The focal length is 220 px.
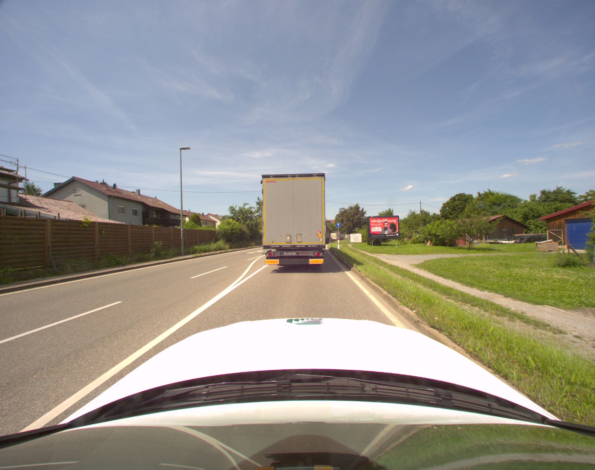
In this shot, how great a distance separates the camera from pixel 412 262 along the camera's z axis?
15016 millimetres

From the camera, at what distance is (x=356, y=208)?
5058 centimetres

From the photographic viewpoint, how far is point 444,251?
894 inches

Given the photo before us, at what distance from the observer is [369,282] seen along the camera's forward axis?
6.37 meters

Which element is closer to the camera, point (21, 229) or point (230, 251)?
point (21, 229)

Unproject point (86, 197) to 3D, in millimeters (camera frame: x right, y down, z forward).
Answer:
(-30249, -5086, 31251)

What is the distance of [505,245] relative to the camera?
28765 mm

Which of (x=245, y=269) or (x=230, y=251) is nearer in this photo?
(x=245, y=269)

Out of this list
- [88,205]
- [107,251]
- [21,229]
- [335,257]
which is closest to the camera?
[21,229]

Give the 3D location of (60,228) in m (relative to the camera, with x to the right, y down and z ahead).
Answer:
(-9.59, -0.19, 8.86)

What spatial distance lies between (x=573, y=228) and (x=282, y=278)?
3367cm

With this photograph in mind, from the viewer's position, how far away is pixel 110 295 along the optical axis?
5942 mm

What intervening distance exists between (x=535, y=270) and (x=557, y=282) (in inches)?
101

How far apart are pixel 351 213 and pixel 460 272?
4168 cm

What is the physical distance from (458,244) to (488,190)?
1353 inches

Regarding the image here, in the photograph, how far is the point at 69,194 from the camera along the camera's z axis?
102 ft

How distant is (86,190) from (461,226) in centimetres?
4857

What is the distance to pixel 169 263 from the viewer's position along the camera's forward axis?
12.8m

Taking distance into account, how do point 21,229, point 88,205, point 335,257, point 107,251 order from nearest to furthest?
point 21,229 < point 107,251 < point 335,257 < point 88,205

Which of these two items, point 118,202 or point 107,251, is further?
point 118,202

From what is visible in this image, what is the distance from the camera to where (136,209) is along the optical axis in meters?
37.0

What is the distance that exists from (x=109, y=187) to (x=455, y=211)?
3026 inches

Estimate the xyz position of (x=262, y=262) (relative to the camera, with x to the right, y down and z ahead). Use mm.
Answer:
(-2226, 1641, 12682)
